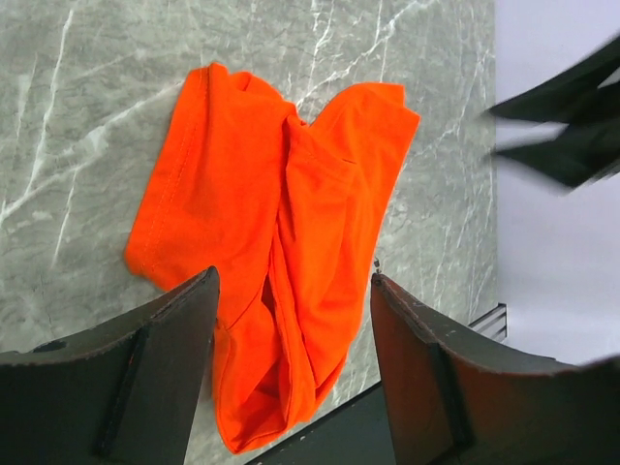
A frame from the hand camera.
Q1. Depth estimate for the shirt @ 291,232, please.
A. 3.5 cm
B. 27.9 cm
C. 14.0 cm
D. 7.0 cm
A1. B

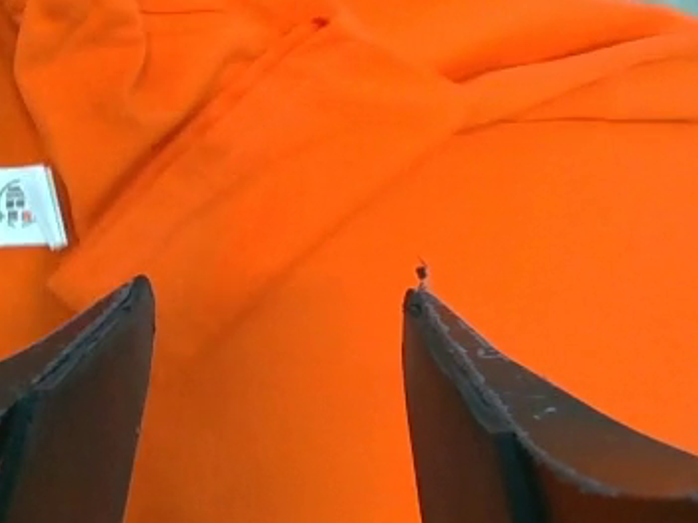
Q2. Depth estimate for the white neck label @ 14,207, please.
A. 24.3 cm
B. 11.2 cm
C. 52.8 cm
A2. A

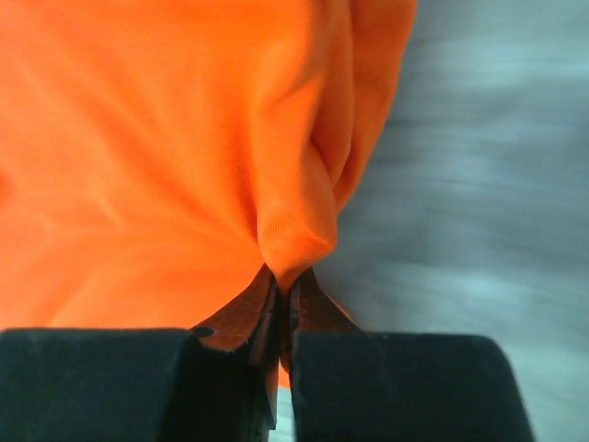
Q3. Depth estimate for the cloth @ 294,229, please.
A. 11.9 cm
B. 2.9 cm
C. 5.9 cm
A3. A

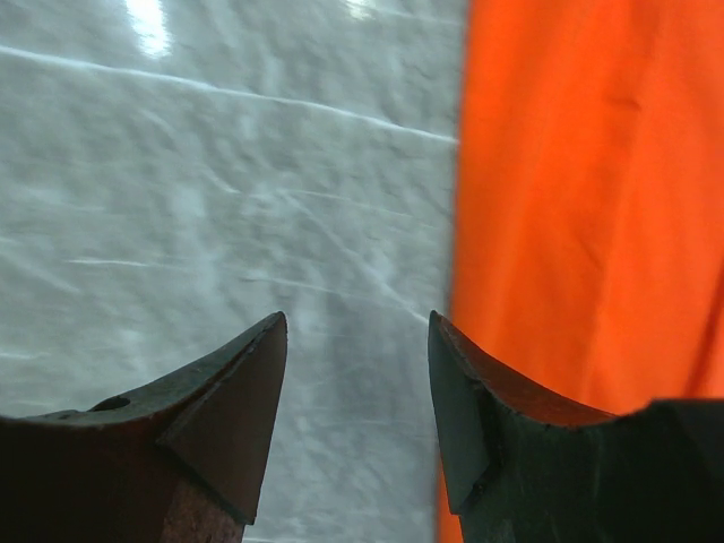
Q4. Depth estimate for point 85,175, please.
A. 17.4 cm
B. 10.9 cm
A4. A

